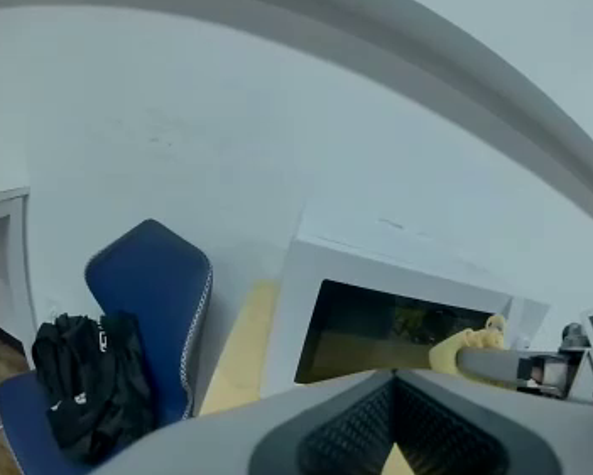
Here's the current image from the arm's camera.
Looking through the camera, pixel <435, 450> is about 7 cm away.
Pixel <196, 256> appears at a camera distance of 58 cm.
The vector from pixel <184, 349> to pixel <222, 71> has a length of 65 cm.
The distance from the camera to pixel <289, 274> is 29 cm.
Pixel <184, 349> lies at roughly 47 cm from the camera.
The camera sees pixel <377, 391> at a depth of 9 cm.
